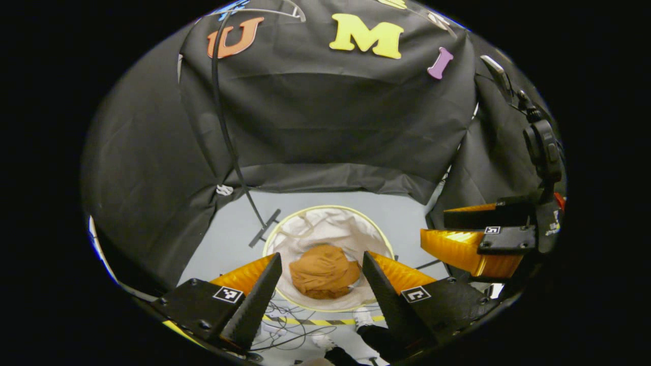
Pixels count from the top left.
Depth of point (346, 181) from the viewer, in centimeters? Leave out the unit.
105.6
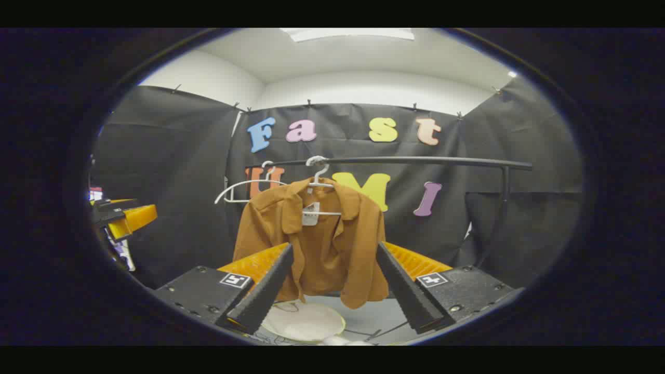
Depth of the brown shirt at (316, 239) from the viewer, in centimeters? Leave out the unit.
50.6
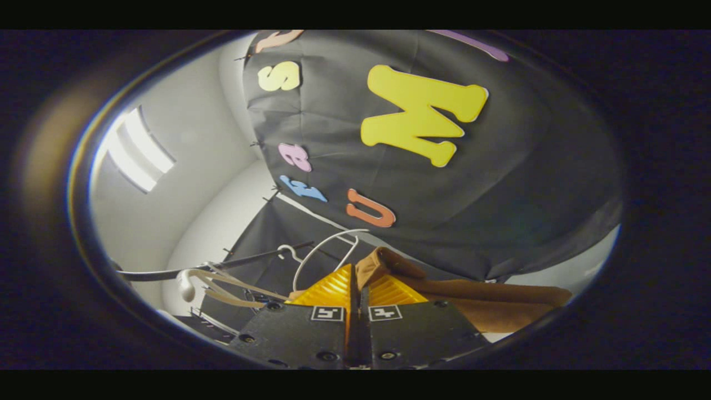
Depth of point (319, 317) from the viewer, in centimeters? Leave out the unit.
6.3
